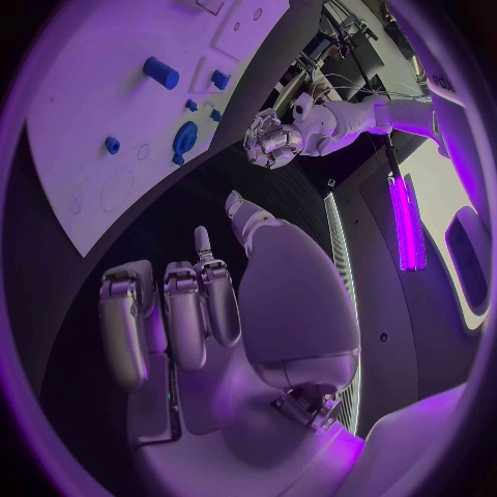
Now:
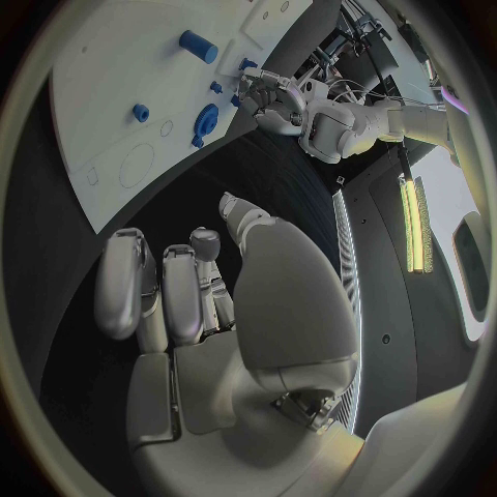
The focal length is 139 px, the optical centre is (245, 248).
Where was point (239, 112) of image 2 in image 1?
[221, 125]
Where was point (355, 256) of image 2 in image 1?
[349, 257]
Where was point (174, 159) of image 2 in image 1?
[155, 179]
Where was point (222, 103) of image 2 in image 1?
[199, 119]
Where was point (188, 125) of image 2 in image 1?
[167, 145]
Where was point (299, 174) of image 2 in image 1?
[290, 180]
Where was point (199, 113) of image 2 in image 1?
[176, 132]
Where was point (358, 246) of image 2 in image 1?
[352, 248]
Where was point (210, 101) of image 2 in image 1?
[187, 119]
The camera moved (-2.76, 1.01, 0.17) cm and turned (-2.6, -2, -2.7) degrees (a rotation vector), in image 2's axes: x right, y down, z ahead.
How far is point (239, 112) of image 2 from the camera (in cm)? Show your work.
Match in image 1: (221, 125)
Lens distortion: too large to triangulate
Depth by eye ≈ 34.7 cm
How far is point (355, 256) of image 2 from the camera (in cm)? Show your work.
Match in image 1: (349, 257)
Lens distortion: too large to triangulate
Depth by eye ≈ 141.4 cm
